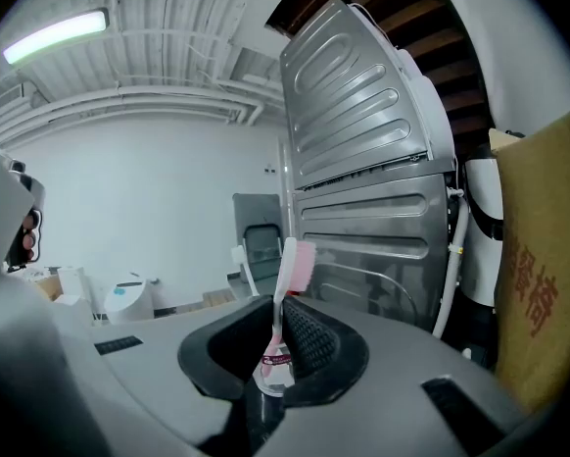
Which of point [400, 169] and point [280, 219] is the camera farther from?
=> point [280, 219]
Are the camera and point [157, 249] separated by more than 3 m? True or false?
=> false
Determine the distance from point [385, 220] to point [260, 104]. Give it in meters.
=> ~2.02 m
